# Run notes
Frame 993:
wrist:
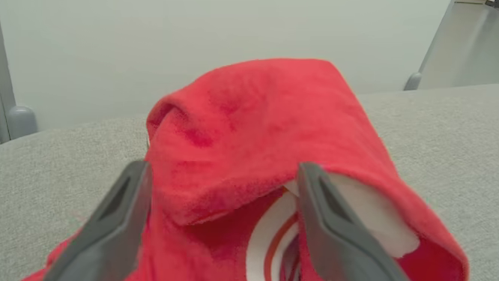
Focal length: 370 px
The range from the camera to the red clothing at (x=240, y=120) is 163 millimeters.
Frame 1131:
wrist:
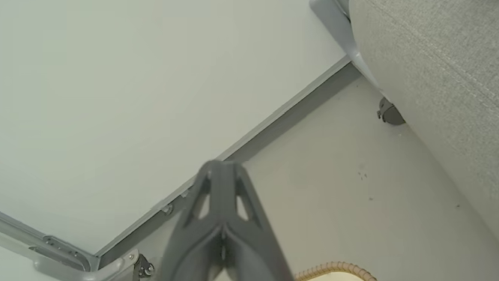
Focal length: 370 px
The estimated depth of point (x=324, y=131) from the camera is 857 millimeters.
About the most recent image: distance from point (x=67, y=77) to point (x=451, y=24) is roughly 720 millimeters
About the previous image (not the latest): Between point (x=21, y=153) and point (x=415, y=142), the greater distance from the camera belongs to point (x=415, y=142).
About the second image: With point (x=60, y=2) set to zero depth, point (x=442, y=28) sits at -359 millimeters.
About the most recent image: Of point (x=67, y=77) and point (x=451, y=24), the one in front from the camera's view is point (x=451, y=24).
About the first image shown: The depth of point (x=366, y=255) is 78 millimeters.
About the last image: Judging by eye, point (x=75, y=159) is 888 millimeters from the camera.
